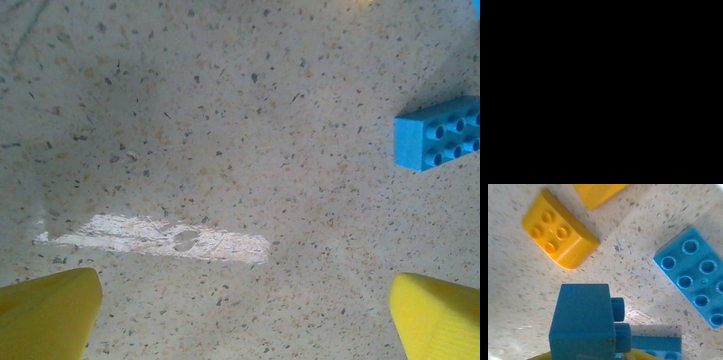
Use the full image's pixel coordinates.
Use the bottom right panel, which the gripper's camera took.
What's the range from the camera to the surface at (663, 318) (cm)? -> Around 18.2 cm
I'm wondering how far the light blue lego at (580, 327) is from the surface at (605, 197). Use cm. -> Around 10.9 cm
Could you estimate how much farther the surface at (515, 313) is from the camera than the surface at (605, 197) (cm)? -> Around 8.0 cm
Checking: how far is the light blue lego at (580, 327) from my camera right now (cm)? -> Around 6.4 cm
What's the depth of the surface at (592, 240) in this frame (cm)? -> Around 17.2 cm
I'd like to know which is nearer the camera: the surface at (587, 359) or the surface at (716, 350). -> The surface at (587, 359)
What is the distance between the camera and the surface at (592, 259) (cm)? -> Around 18.4 cm
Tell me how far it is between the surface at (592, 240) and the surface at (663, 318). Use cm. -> Around 8.5 cm
